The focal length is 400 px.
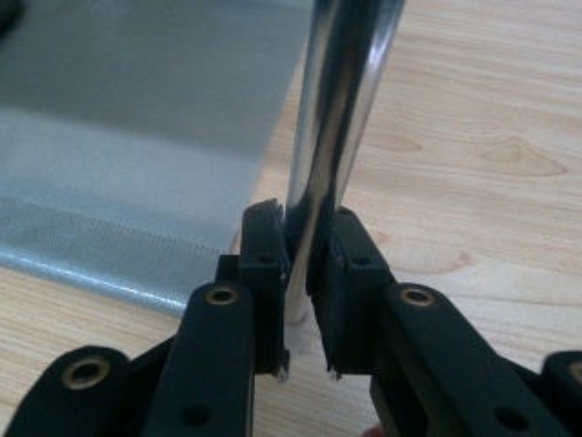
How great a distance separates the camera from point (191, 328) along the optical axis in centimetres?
6.3

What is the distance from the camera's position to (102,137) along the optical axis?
0.609 ft

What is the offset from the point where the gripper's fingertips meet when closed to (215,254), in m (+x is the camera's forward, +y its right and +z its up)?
(0.042, -0.029, -0.008)

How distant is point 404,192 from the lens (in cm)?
18.4

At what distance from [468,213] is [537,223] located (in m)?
0.030

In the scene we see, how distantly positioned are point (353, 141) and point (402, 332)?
0.107 ft

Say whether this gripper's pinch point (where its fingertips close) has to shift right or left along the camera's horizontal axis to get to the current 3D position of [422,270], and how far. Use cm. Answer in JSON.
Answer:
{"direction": "right", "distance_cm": 5.3}

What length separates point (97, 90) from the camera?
0.205 m

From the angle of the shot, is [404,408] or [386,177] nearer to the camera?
[404,408]

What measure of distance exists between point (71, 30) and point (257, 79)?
0.415 feet

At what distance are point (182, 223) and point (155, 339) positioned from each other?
4.9 centimetres

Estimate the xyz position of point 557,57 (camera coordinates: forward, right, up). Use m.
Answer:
(0.259, 0.164, 0.100)

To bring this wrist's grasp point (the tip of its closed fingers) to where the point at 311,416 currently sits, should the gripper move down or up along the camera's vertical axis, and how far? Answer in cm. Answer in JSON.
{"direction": "down", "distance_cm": 5.7}

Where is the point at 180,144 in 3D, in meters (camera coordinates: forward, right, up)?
(0.187, -0.053, 0.036)

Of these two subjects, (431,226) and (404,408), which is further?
(431,226)

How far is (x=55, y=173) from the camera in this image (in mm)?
171

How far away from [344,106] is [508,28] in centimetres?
27.5

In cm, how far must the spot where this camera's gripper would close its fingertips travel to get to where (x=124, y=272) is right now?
7.0

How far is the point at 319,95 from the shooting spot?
6.2cm

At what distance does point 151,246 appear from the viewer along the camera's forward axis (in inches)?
6.04

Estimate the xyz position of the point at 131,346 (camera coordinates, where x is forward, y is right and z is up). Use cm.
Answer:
(13.3, -5.5, -4.5)

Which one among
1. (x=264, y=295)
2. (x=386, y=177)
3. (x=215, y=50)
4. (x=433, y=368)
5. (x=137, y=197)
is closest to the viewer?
(x=433, y=368)

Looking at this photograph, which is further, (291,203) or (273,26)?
(273,26)

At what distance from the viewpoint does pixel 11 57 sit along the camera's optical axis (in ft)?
0.709

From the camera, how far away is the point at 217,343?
6.0 cm

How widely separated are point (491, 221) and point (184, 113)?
153 mm

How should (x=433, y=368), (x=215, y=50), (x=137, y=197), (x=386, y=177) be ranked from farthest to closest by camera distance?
(x=215, y=50), (x=386, y=177), (x=137, y=197), (x=433, y=368)
